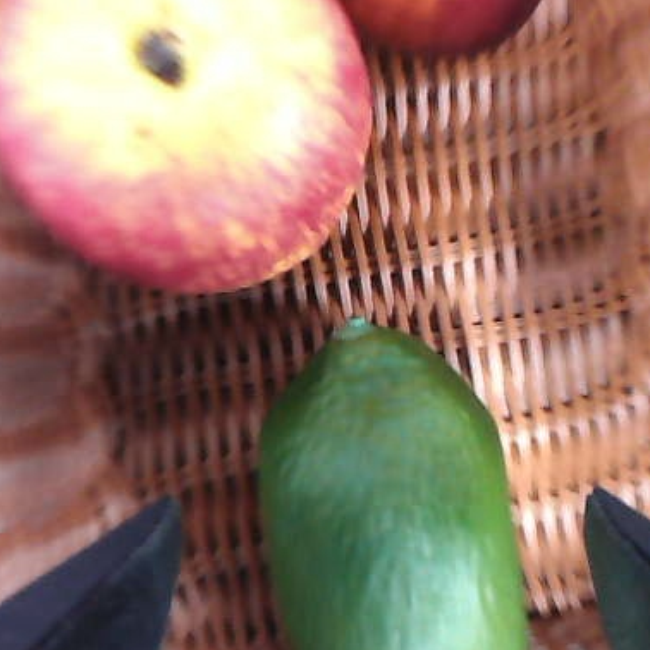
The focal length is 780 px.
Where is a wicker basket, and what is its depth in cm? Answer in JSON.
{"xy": [626, 210], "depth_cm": 19.6}
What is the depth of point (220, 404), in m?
0.195
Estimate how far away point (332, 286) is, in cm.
19.9
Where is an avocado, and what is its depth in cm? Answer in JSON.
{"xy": [382, 480], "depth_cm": 14.0}
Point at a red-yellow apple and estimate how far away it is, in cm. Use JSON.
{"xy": [172, 81], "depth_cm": 12.7}
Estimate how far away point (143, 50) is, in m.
0.126
